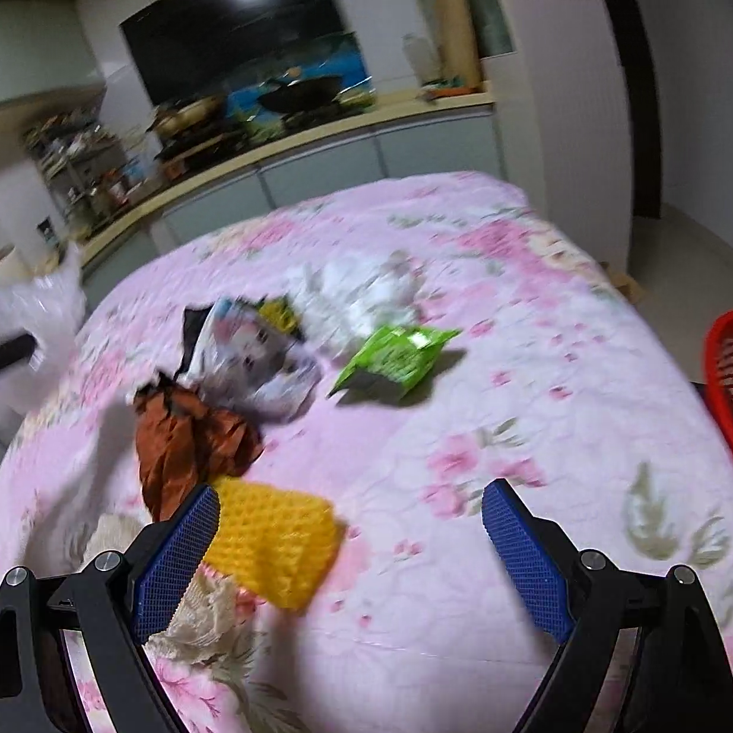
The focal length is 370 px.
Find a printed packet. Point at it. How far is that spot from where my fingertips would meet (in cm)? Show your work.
Where the fingertips would meet: pixel (353, 490), depth ~ 12.9 cm
Printed packet: pixel (253, 357), depth ~ 19.9 cm
Forward = object depth - fingertip depth = 19.9 - 12.9 = 7.0 cm
Right of the fingertips ~ -5.5 cm
Down from the fingertips ~ -5.5 cm
Straight-line distance = sqrt(forward**2 + right**2 + down**2) = sqrt(7.0**2 + (-5.5)**2 + (-5.5)**2) = 10.5 cm
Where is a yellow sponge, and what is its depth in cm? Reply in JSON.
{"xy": [277, 543], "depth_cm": 13.2}
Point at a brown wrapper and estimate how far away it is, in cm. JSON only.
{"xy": [188, 446], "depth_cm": 15.8}
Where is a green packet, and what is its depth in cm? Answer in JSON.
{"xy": [396, 357], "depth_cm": 18.1}
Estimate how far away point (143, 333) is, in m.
0.364
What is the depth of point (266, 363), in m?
0.203
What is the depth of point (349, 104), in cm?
117.1
